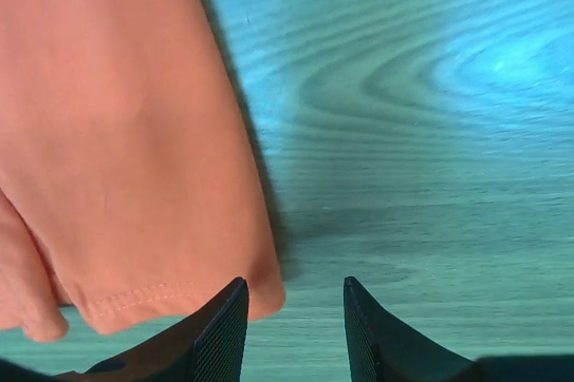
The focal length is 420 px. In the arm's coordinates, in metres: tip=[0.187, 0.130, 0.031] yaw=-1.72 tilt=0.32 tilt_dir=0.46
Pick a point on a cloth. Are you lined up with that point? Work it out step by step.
Cloth: at (118, 206)
Where the gripper would land: (305, 250)
Offset right in the image ≈ -0.073 m
Offset up in the image ≈ 0.018 m
Image right, in the arm's axes = (cos(yaw), sin(yaw)) = (cos(-1.72), sin(-1.72)) = (-0.149, -0.989)
Image up, in the arm's axes = (-sin(yaw), cos(yaw)) = (0.989, -0.149)
Move = offset right × image right + offset up × image up = -0.073 × (-0.149, -0.989) + 0.018 × (0.989, -0.149) = (0.029, 0.070) m
New position = tip + move = (0.187, 0.130) + (0.029, 0.070) = (0.216, 0.200) m
Distance to move = √(0.029² + 0.070²) = 0.076 m
Lined up (within 0.02 m)? 0.076 ≥ 0.02, so no
